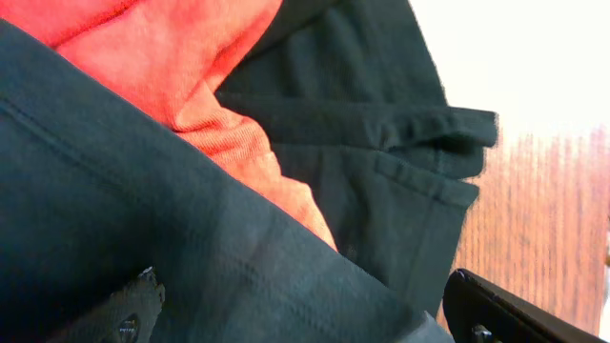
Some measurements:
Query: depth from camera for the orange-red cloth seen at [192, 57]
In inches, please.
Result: Its depth is about 3.8 inches.
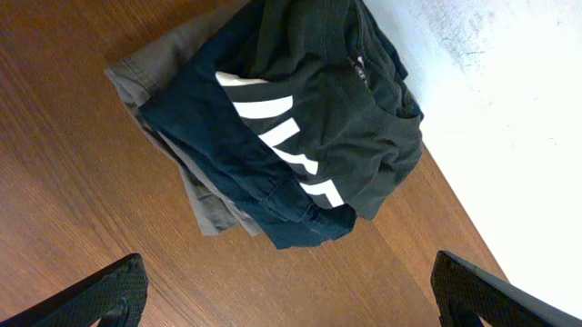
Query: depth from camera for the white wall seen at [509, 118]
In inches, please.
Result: Its depth is about 13.2 inches.
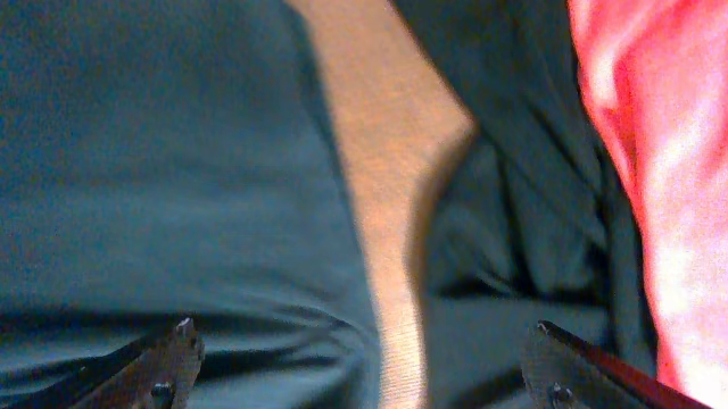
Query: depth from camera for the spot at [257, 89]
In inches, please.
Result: Its depth is about 8.1 inches.
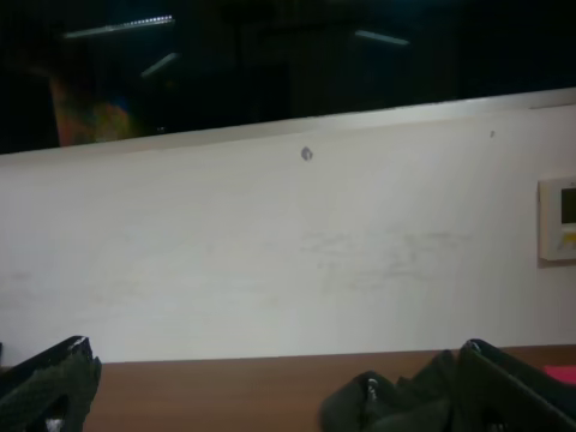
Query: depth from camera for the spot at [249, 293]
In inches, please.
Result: Its depth is about 25.5 inches.
